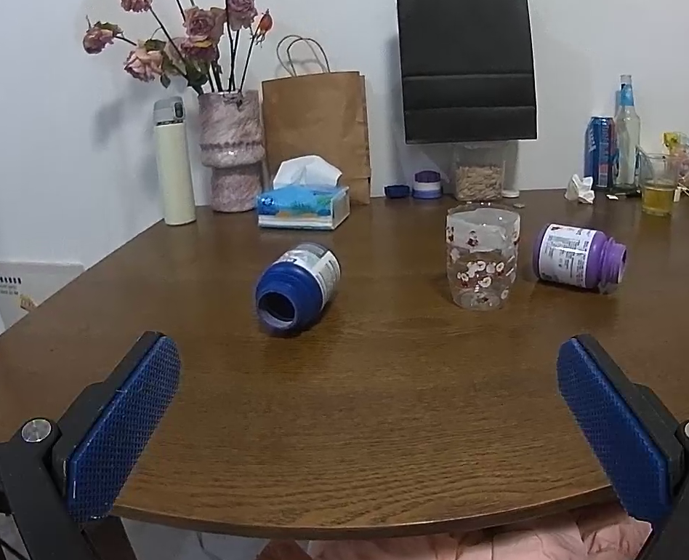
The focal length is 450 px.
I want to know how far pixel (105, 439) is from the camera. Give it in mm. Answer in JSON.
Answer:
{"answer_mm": 76}
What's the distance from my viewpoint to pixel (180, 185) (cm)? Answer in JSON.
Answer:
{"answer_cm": 77.1}
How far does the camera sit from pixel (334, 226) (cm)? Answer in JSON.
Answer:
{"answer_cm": 71.5}
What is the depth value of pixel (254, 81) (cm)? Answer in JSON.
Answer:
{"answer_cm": 85.8}
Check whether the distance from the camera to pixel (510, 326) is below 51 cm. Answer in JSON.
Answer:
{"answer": true}
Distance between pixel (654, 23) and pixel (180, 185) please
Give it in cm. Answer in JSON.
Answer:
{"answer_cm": 111.5}
